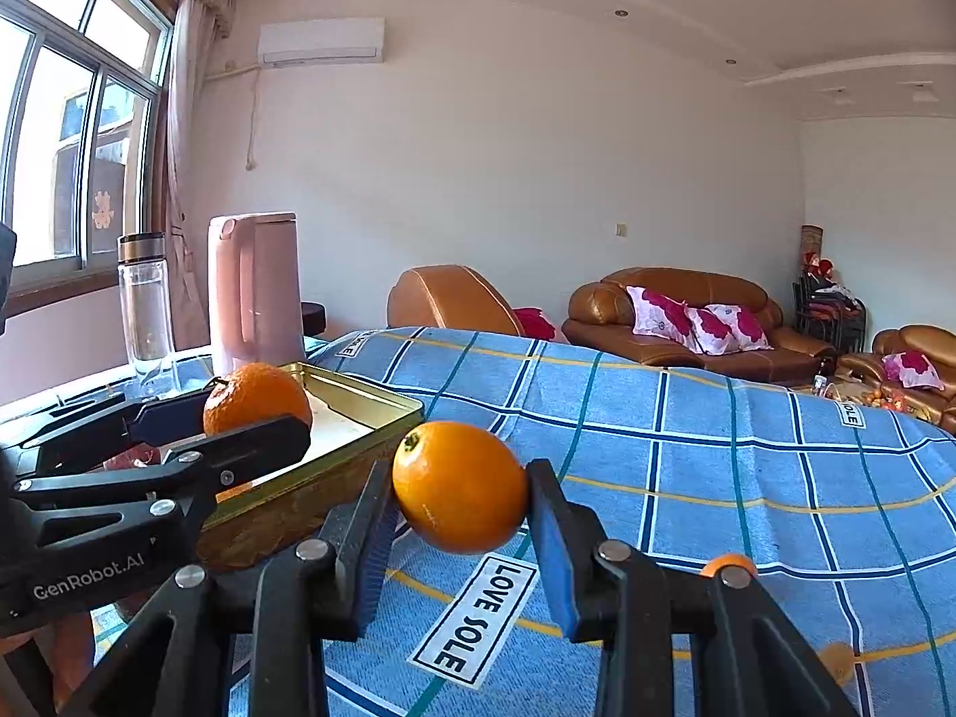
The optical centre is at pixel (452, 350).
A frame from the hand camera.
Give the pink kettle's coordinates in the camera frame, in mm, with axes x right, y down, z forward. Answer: (-249, -53, 469)
